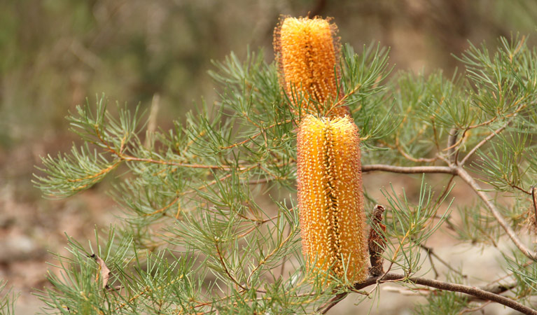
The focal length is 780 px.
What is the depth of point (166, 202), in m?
1.06
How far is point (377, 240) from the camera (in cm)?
78.5
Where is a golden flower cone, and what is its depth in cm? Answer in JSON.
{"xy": [332, 198], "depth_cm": 75.6}
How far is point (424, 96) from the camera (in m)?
1.09
